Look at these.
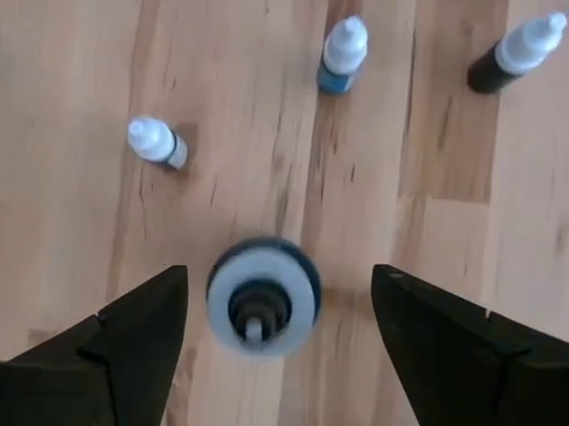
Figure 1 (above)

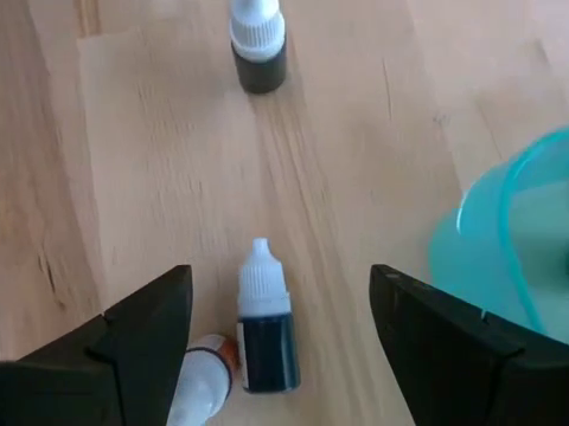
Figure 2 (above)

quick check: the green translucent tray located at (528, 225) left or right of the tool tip Should be right.
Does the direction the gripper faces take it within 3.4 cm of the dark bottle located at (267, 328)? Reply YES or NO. YES
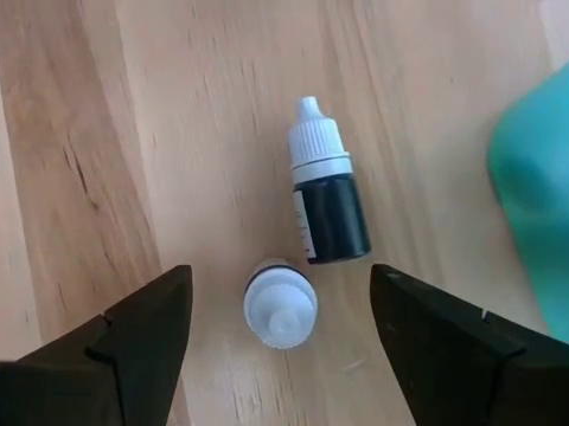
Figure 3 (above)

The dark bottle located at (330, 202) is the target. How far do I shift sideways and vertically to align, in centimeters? 1.2 cm to the right and 2.2 cm up, roughly.
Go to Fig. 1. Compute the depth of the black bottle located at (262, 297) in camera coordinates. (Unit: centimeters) The camera is 9.2 cm from the black bottle located at (262, 297).
